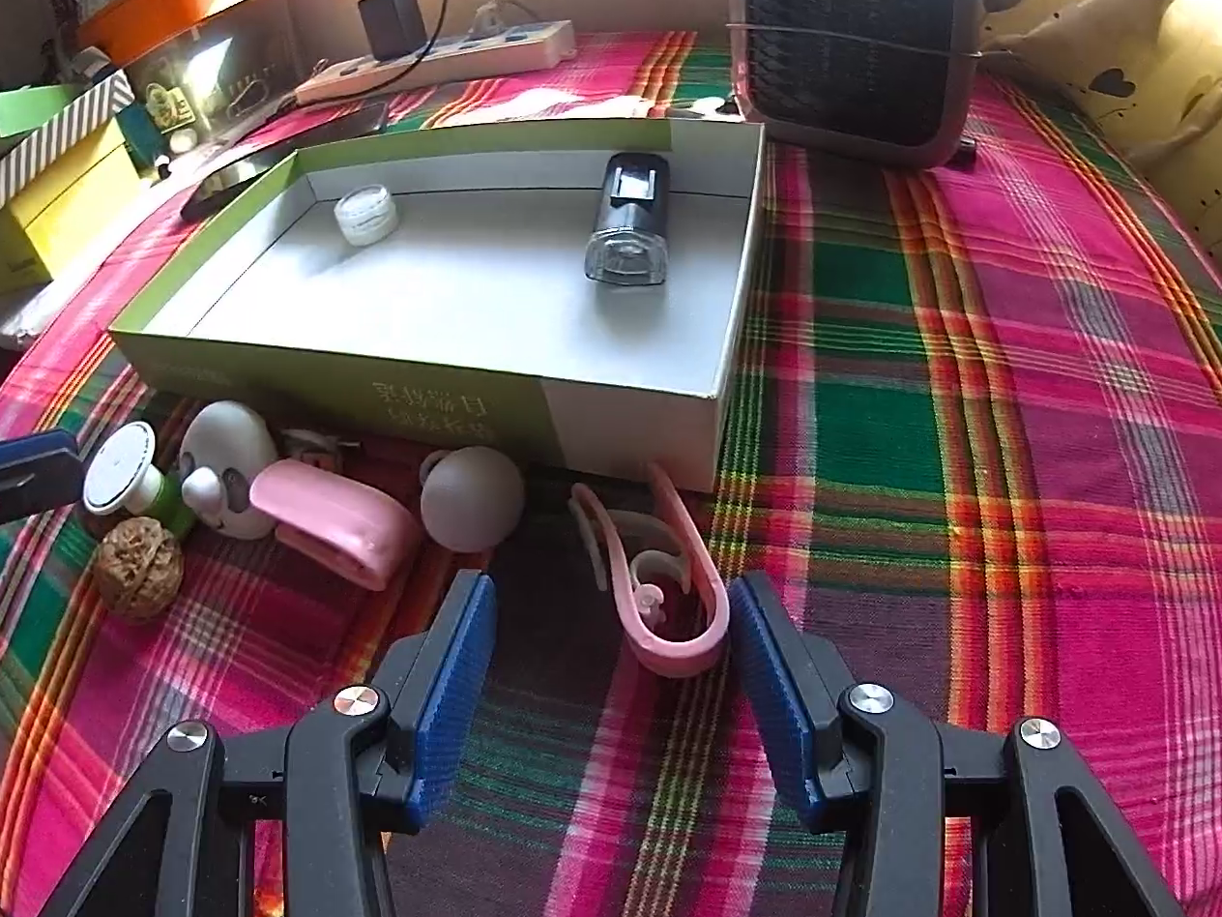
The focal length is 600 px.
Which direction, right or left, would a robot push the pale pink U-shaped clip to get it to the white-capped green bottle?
left
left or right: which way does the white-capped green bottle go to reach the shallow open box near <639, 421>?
right
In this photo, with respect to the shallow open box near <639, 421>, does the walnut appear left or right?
left
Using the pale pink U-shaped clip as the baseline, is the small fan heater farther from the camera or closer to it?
farther
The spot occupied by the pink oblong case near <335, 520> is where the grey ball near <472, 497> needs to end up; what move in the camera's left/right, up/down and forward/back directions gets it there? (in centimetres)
left 3.4, down 0.6, back 0.2
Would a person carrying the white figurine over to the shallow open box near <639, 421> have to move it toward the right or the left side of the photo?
right
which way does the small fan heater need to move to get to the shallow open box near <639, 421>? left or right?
left
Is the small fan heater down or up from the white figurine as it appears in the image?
up
